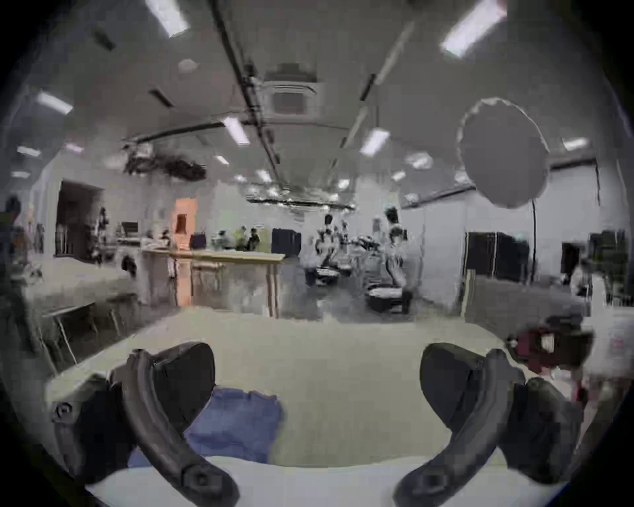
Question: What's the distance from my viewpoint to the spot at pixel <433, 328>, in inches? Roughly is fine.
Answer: Approximately 41 in.

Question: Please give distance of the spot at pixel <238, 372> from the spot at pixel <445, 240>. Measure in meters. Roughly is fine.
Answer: Approximately 3.37 m.

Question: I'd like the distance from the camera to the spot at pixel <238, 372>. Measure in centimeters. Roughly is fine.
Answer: Approximately 54 cm.

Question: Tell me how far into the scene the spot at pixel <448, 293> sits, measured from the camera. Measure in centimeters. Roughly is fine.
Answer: Approximately 255 cm.

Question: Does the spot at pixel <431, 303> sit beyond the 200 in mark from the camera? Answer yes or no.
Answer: No.

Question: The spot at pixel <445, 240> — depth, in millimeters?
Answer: Approximately 2730 mm.

